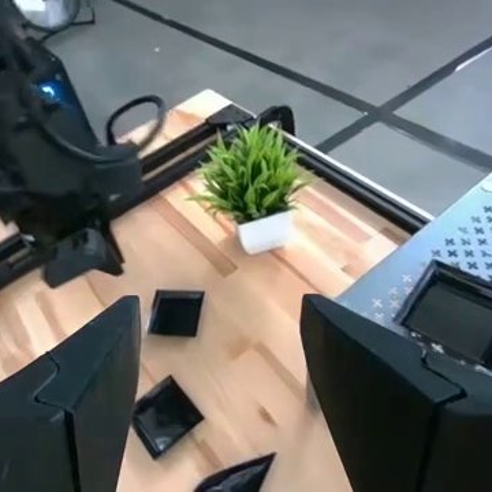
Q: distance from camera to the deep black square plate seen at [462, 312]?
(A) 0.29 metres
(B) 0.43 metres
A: (A) 0.29 metres
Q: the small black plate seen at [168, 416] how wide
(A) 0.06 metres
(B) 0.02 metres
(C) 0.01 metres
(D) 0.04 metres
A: (A) 0.06 metres
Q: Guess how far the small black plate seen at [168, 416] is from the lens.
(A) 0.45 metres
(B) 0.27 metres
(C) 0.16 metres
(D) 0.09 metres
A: (A) 0.45 metres
